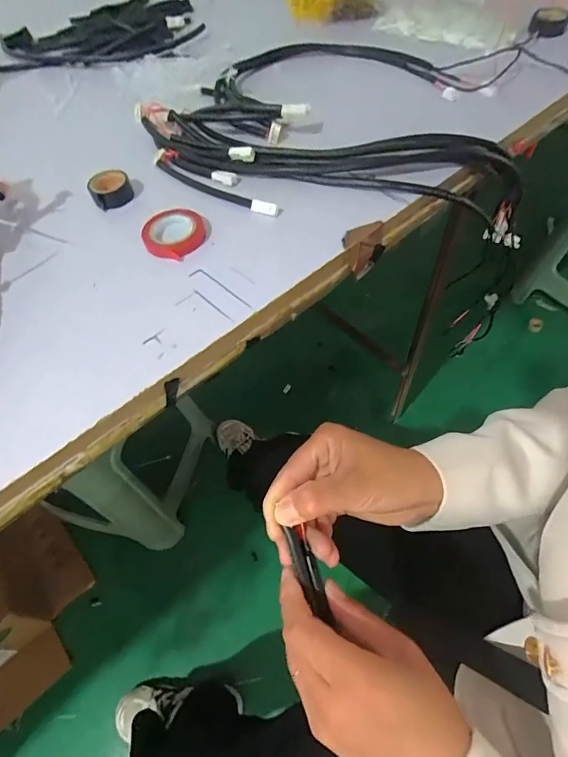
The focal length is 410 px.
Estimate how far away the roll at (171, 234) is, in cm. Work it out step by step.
Endpoints: (141, 234), (209, 234)
True size ≈ 6.5 cm
Apparent size = 209 − 141 = 68 px
Depth = focal length × true size / apparent size = 410 × 6.5 / 68 = 39.2 cm
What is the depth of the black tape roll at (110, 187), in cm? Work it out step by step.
Endpoints: (91, 197), (129, 180)
True size ≈ 4.3 cm
Apparent size = √((129 − 91)² + (197 − 180)²) = 42 px
Depth = focal length × true size / apparent size = 410 × 4.3 / 42 = 42.0 cm
